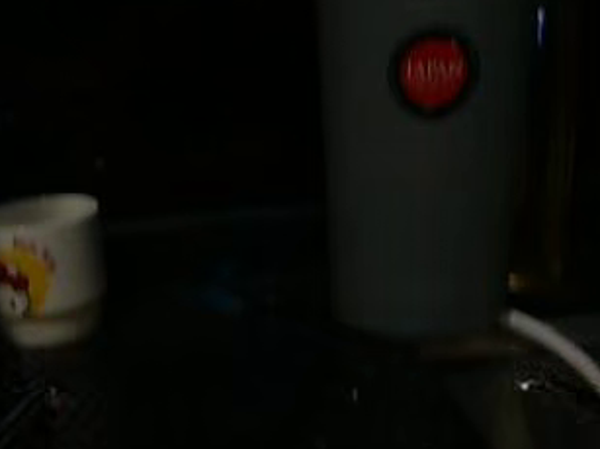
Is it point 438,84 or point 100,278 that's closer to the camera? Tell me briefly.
Point 438,84, I think.
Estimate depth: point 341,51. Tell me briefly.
Estimated at 45.7 centimeters.
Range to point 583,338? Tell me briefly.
Estimated at 54.2 centimeters.
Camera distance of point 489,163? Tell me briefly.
Roughly 46.8 centimeters.
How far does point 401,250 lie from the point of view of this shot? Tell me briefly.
Estimated at 47.7 centimeters.
